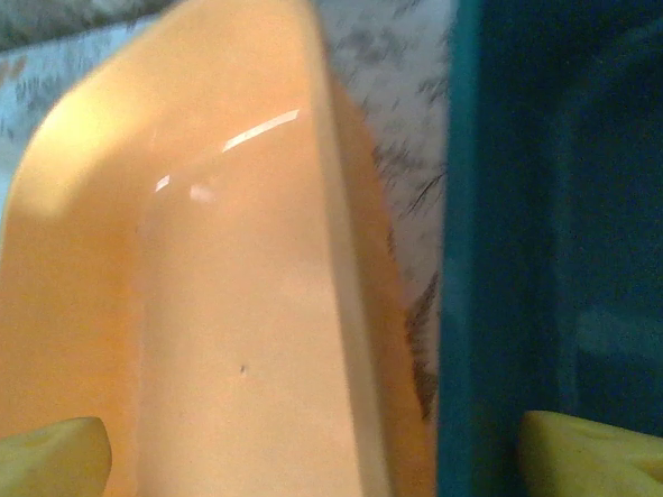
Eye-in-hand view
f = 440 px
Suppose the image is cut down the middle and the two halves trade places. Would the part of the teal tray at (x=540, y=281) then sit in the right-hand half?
no

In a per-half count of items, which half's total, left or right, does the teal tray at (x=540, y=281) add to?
right

